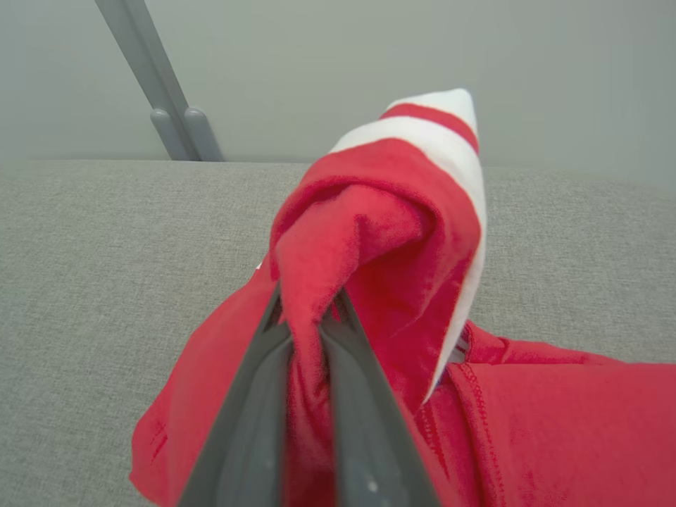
(1) Locate a red cloth with one point.
Solution: 381,239
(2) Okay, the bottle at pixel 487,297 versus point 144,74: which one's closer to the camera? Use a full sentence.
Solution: I'd need a view that shows the bottle, and this one doesn't.
